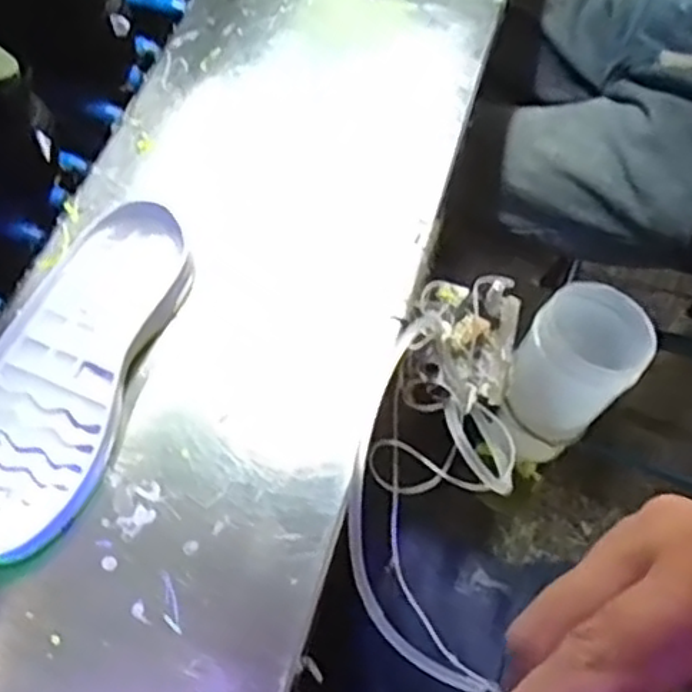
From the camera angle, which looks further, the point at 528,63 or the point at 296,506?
the point at 528,63

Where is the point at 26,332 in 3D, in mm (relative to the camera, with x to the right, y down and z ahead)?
(-193, -8, 481)

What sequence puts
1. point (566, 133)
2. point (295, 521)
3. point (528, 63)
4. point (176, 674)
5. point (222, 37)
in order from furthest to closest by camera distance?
point (528, 63)
point (566, 133)
point (222, 37)
point (295, 521)
point (176, 674)

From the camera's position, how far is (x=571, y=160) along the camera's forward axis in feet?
2.58

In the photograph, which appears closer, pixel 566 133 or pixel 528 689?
pixel 528 689

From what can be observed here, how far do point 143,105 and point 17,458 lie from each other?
0.967 ft

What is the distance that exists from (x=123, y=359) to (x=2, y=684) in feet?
0.61

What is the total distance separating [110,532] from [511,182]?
0.52 meters

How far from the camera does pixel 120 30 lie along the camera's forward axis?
626 mm

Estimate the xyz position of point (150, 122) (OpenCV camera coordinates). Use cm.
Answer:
(-14.4, -16.3, 60.1)

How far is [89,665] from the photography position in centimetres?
39.2

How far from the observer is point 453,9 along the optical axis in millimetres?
690

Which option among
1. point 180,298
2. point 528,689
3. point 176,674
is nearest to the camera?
point 528,689

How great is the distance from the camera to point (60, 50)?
0.67 meters

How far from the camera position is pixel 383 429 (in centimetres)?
53.0

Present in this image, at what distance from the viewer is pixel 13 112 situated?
54.0 cm

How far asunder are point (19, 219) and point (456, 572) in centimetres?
39.4

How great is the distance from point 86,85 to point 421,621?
49.0cm

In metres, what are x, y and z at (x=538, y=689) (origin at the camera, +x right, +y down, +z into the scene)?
(0.047, 0.087, 0.211)

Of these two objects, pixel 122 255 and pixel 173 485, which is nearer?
pixel 173 485

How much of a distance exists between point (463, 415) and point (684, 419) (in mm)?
855

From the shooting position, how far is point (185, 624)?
1.332 feet

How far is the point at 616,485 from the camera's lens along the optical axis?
4.034 feet
